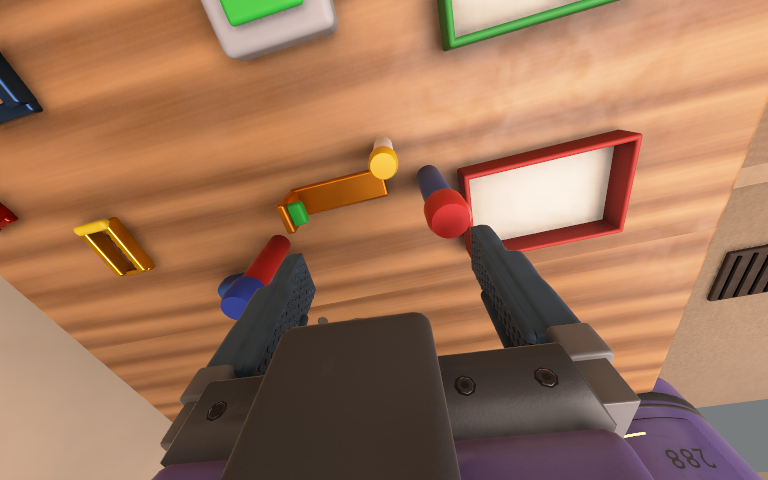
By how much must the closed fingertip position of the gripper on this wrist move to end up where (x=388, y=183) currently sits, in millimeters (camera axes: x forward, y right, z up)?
(97, 2, 65)

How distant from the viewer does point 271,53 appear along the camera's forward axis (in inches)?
8.06

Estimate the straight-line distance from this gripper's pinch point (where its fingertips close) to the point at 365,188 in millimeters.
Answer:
110

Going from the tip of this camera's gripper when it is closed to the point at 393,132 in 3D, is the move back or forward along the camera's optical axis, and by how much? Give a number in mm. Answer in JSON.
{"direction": "forward", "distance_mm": 75}

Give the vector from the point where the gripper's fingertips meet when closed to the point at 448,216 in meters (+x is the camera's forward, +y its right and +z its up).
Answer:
(0.007, 0.037, 0.026)

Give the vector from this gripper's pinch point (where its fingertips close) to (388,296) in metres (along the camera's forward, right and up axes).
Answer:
(0.164, 0.003, -0.056)

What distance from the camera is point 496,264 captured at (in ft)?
0.373

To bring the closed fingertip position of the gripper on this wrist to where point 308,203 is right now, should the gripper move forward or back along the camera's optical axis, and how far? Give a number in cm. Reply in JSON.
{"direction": "forward", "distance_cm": 9.8}

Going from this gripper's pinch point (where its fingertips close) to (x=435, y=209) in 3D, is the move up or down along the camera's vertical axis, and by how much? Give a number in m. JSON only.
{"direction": "up", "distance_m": 0.030}

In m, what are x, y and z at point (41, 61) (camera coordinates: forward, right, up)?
(0.207, -0.262, 0.137)

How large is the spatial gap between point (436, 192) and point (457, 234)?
0.101 feet

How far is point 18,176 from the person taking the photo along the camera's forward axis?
0.820 feet

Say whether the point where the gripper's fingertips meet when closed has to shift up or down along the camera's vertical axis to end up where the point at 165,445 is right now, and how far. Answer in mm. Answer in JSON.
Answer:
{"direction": "down", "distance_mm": 44}

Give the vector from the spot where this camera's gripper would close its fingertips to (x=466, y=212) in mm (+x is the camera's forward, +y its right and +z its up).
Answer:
(6, 48, 28)

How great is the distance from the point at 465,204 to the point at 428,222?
0.98 inches

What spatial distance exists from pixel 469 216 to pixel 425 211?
0.094 ft

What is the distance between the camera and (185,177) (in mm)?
251

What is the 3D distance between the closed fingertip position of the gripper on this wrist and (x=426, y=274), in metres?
0.158

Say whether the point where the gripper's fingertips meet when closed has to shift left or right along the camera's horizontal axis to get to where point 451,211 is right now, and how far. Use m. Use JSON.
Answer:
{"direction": "right", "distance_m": 0.039}

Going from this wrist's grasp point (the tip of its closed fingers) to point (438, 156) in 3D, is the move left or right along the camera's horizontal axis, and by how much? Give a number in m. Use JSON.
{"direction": "right", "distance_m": 0.047}
